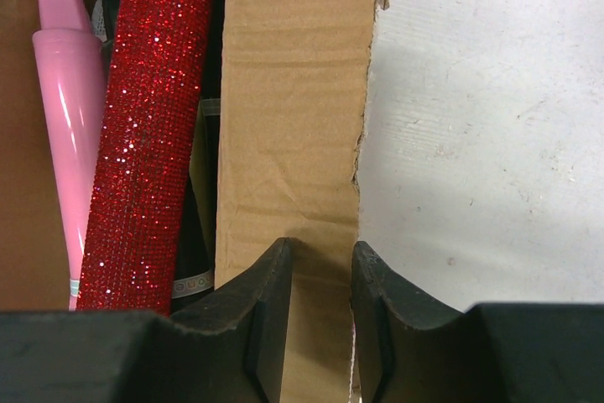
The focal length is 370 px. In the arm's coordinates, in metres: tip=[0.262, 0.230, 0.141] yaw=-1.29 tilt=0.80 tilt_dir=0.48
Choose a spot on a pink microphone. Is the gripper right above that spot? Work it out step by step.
Pink microphone: pixel (67, 44)
Spot straight below the gripper: (320, 245)
Offset right in the picture ≈ -0.134 m
Offset up in the picture ≈ 0.095 m
Picture right, in the arm's axes = (cos(yaw), sin(yaw)) = (cos(-1.29), sin(-1.29)) = (0.277, -0.961)
Picture up, in the arm's axes = (-sin(yaw), cos(yaw)) = (0.961, 0.277)
Move = offset right * picture right + offset up * picture up = -0.134 * (0.277, -0.961) + 0.095 * (0.961, 0.277) = (0.054, 0.155) m
Target = tip + move = (0.262, 0.230) + (0.054, 0.155) = (0.316, 0.385) m
Distance to move = sqrt(0.054^2 + 0.155^2) = 0.164 m
Lined up (within 0.02 m)? 0.164 >= 0.02, so no
